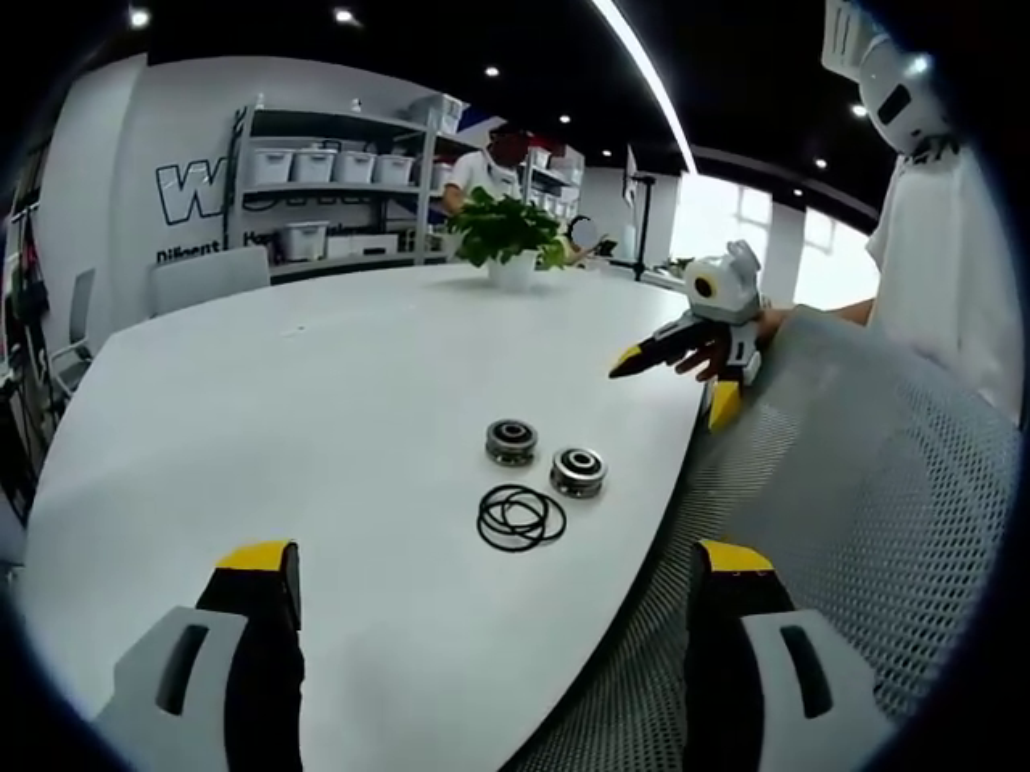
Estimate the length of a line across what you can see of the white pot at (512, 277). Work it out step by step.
Physical size ~ 13.0 cm
Edges: (488, 271), (533, 271)
Size in pixels = 533 - 488 = 45 px
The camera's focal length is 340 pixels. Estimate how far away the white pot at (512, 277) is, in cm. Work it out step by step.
Distance from the camera = focal length * physical size / size in pixels = 340 * 13.0 / 45 = 98.2 cm
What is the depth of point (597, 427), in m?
0.33
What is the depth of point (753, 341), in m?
0.28
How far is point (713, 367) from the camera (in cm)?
34.3
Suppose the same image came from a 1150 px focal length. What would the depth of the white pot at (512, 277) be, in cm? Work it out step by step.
Distance from the camera = focal length * physical size / size in pixels = 1150 * 13.0 / 45 = 332.2 cm
